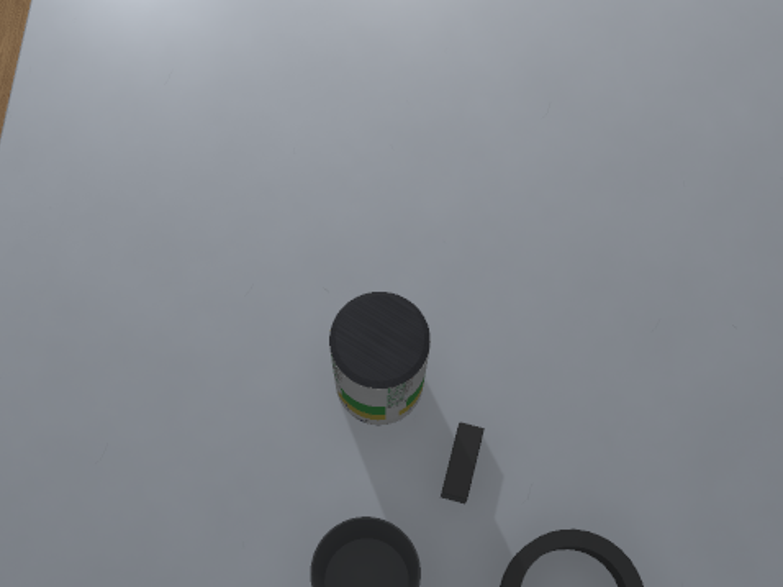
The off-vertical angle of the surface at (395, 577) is 90 degrees.
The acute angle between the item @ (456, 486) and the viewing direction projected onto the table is 12 degrees.
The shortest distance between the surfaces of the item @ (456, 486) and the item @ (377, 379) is 35 mm.
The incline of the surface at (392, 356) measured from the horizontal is 0 degrees.
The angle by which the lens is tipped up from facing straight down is 19 degrees.
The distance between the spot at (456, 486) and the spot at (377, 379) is 126 mm.
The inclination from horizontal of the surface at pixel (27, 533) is 0 degrees.
